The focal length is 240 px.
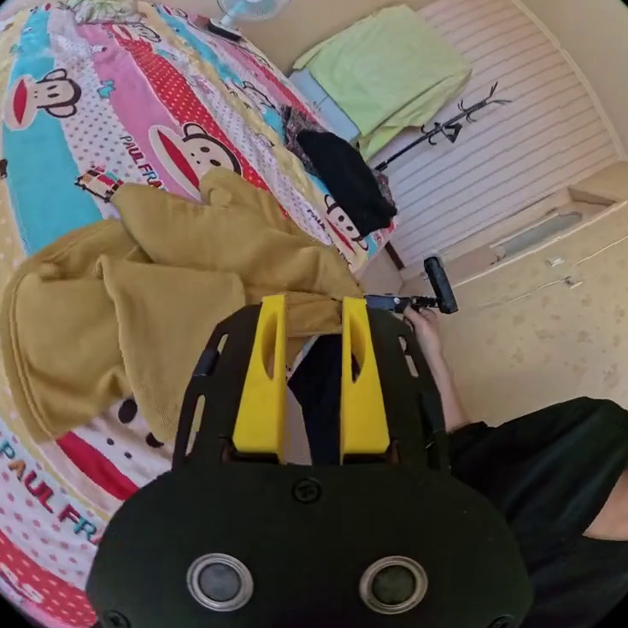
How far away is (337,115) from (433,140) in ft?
2.798

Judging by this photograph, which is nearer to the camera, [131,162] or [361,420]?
[361,420]

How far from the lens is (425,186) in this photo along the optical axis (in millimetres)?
1965

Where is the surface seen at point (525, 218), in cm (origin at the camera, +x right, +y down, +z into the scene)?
(199.7, -87.9, 162.3)

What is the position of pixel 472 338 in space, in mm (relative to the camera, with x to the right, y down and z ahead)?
(778, 129, 1039)

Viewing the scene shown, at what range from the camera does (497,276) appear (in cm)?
126.0

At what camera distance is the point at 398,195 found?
2111mm

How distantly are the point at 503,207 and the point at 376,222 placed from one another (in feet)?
6.679

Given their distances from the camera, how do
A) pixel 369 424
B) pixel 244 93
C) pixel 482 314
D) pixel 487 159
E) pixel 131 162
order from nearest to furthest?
1. pixel 369 424
2. pixel 131 162
3. pixel 244 93
4. pixel 482 314
5. pixel 487 159

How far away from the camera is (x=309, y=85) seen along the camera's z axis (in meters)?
1.366

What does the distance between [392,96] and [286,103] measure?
123.5cm

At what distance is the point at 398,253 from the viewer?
253.1 centimetres

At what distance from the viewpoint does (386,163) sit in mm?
1851

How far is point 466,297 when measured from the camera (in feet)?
4.376

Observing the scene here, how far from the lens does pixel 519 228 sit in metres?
1.678

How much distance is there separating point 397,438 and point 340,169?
2.408ft

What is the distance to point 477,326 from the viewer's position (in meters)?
1.074

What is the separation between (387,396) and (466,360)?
1131 millimetres

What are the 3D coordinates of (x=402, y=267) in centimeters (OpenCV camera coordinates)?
(102.1, -53.5, 262.7)

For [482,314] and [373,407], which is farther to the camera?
[482,314]

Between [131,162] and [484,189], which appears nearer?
[131,162]

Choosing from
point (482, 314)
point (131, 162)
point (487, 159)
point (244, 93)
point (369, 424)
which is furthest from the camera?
point (487, 159)

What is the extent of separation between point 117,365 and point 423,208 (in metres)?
2.562
